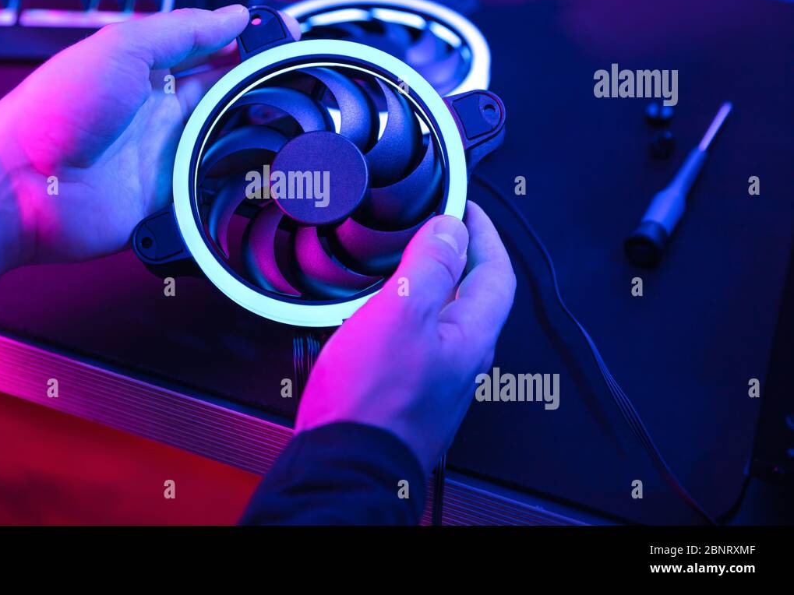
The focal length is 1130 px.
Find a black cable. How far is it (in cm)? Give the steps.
Pixel: (605, 370)
Opposite edges: (480, 176), (711, 522)
Span in pixels = sqrt((711 - 480)^2 + (522 - 176)^2) = 416 px
Actual span: about 18.0 cm
Depth = focal length * actual span / span in pixels = 1130 * 18.0 / 416 = 48.9 cm
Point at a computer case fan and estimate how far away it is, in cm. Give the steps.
Pixel: (324, 160)
Opposite edges: (157, 270), (479, 33)
Span in pixels = sqrt((479 - 157)^2 + (270 - 33)^2) = 400 px
Actual span: about 18.4 cm
Depth = focal length * actual span / span in pixels = 1130 * 18.4 / 400 = 52.0 cm
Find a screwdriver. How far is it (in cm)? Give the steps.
Pixel: (669, 201)
Opposite edges: (635, 264), (728, 102)
Span in pixels = sqrt((728 - 635)^2 + (264 - 102)^2) = 187 px
Actual span: about 8.9 cm
Depth = focal length * actual span / span in pixels = 1130 * 8.9 / 187 = 53.8 cm
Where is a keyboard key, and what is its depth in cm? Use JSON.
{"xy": [54, 1], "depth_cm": 63.6}
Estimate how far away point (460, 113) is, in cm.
50.9
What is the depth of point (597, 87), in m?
0.60
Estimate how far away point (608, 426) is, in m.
0.49
